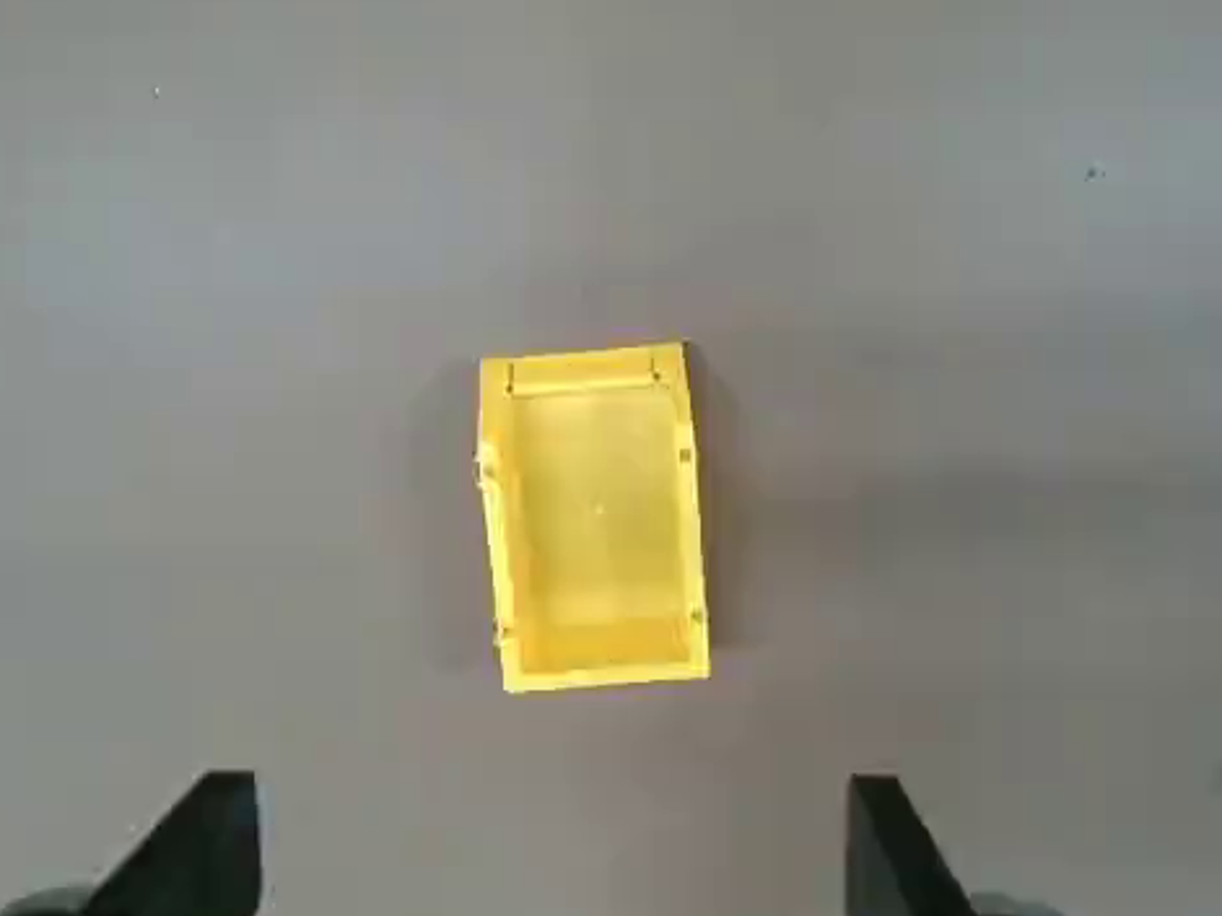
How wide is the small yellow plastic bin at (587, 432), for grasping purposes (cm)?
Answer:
around 11.3 cm
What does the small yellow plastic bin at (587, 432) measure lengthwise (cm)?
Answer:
around 18.9 cm
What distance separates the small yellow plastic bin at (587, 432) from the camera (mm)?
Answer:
around 596 mm
